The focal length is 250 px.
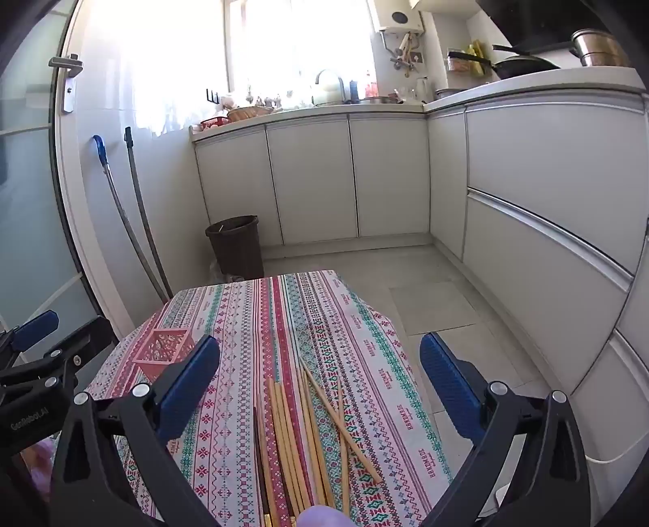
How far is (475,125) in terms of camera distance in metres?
0.638

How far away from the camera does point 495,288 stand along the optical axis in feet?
2.328

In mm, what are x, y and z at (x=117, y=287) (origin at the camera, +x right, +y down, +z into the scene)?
(-612, 59, 571)

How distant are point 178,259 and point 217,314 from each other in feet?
2.010

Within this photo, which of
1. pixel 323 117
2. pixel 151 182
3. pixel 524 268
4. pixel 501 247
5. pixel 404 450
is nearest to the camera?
pixel 404 450

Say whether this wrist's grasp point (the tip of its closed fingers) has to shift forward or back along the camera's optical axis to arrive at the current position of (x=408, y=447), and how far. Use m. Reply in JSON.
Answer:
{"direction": "forward", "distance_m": 0.091}

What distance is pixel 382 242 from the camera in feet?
4.352

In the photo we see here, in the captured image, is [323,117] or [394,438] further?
[323,117]

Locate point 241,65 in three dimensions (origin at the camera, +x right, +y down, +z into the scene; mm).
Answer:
(-606, -1567, 1389)

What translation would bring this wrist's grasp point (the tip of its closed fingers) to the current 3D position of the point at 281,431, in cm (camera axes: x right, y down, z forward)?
(-4.9, 16.7, 13.1)

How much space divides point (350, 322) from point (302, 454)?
25.7cm

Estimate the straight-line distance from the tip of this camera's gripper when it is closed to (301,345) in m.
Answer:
0.298

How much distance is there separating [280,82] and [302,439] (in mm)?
1991

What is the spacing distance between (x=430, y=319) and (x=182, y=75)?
163.4cm

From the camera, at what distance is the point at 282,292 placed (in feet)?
1.863

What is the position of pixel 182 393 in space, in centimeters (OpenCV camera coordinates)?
(-4.8, 4.4, 7.0)

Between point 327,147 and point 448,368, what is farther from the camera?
point 327,147

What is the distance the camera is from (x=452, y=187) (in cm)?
93.0

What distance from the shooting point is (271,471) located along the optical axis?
21.2cm

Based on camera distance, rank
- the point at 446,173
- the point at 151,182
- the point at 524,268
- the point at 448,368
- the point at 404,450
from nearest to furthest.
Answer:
the point at 448,368
the point at 404,450
the point at 524,268
the point at 151,182
the point at 446,173

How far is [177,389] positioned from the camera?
6.7 cm

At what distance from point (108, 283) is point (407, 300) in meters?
0.988

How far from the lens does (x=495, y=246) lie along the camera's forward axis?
67.9 cm

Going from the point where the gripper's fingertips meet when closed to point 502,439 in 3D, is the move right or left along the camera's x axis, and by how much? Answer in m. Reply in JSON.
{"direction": "right", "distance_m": 0.046}

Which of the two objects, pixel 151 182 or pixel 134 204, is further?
pixel 151 182

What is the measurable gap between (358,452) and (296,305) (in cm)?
32.8

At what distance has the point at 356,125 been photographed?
3.445ft
